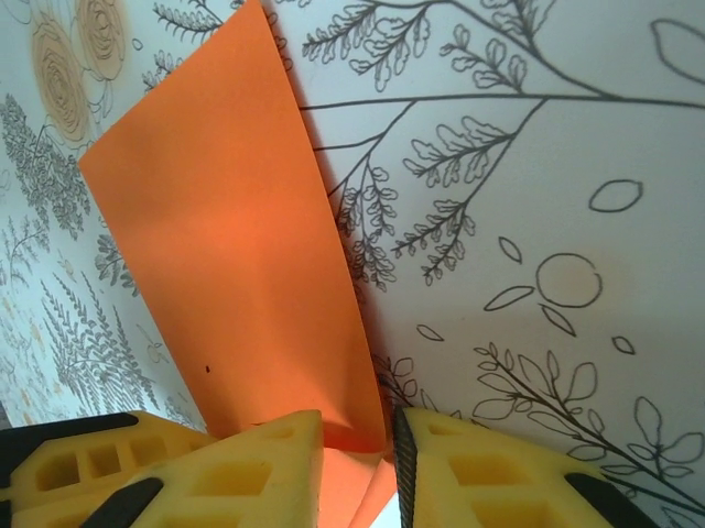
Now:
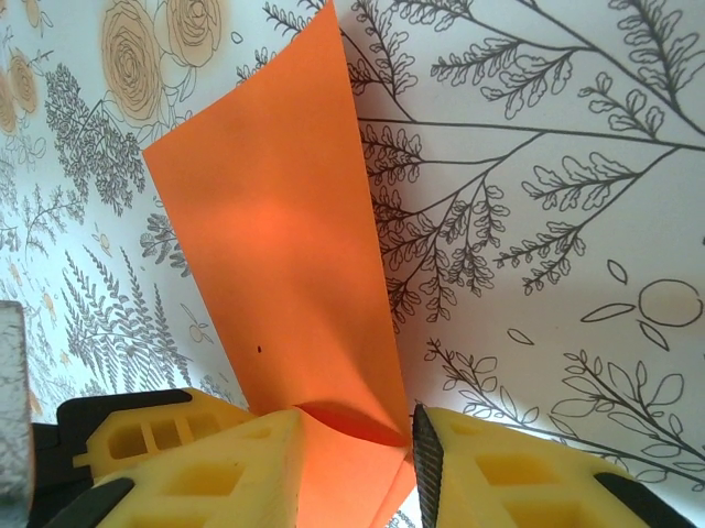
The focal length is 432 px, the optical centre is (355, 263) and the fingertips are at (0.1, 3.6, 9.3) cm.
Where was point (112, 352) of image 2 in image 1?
[92, 379]
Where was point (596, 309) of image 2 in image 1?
[497, 295]
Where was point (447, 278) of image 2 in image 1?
[353, 275]
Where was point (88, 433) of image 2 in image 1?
[14, 465]
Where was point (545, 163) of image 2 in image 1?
[422, 135]
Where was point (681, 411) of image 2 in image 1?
[599, 406]
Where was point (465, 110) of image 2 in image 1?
[339, 88]
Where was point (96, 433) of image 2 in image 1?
[23, 465]
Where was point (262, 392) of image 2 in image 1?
[218, 411]
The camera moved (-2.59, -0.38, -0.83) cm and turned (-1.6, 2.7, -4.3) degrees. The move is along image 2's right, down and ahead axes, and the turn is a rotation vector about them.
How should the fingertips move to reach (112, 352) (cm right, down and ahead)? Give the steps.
In image 1: (92, 379)
Lens distortion: small
Corrected for the turn = (92, 379) rotated by (1.6, -2.7, 4.3) degrees = (57, 348)
Disparity in x = 57 - 112 = -55 px
Pixels from centre = 57 - 355 = -298 px
Depth = (focal length * move right - pixels from centre * move ahead) / disparity = (432 * (-2.59) - (-298) * (-0.83)) / (-55) = (-1118.88 - 247.34) / (-55) = -1366.22 / (-55) = 24.8 cm
Right of the camera ≈ -14.1 cm
Down from the camera ≈ 5.2 cm
From the fingertips = (right, down, depth) - fingertips = (-14.1, 5.2, 24.8) - (0.1, 3.6, 9.3) = (-14.2, 1.6, 15.5) cm
Between the fingers? no
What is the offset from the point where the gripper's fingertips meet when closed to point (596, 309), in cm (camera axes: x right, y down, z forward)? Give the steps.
In image 1: (497, 295)
Lens distortion: small
Corrected for the turn = (497, 295) rotated by (1.6, -2.7, 4.3) degrees = (472, 292)
Disparity in x = 472 - 596 = -124 px
Pixels from centre = 472 - 355 = 117 px
Depth = (focal length * move right - pixels from centre * move ahead) / disparity = (432 * (-2.59) - 117 * (-0.83)) / (-124) = (-1118.88 - (-97.11)) / (-124) = -1021.77 / (-124) = 8.2 cm
Right of the camera = (x - centre x) * depth / focal length = (596 - 355) * 8.2 / 432 = 4.6 cm
Down from the camera = (y - centre y) * depth / focal length = (309 - 263) * 8.2 / 432 = 0.9 cm
From the fingertips = (right, down, depth) - fingertips = (4.6, 0.9, 8.2) - (0.1, 3.6, 9.3) = (4.5, -2.7, -1.1) cm
Between the fingers? no
